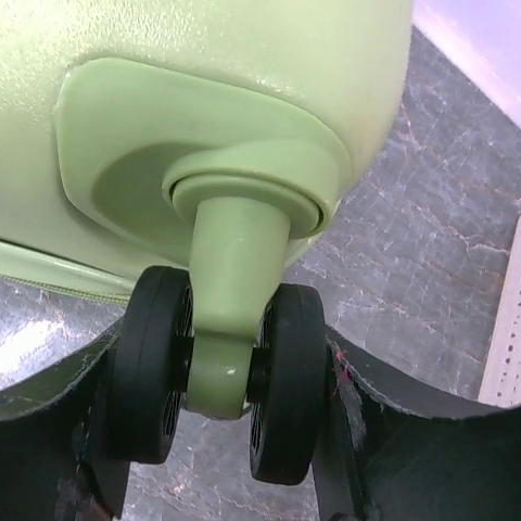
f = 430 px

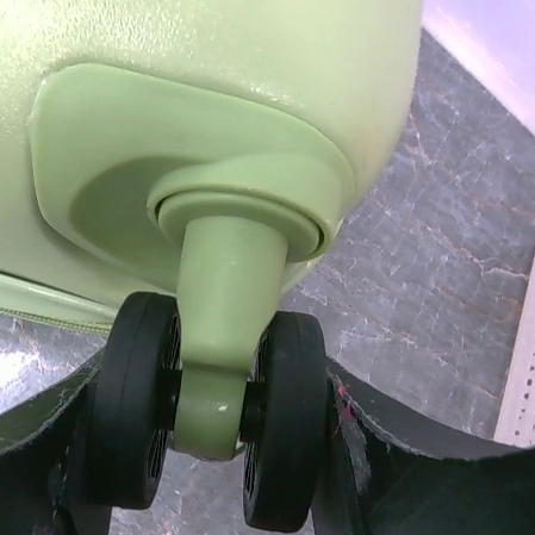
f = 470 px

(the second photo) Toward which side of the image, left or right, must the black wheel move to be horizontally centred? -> right
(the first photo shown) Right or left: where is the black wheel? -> left
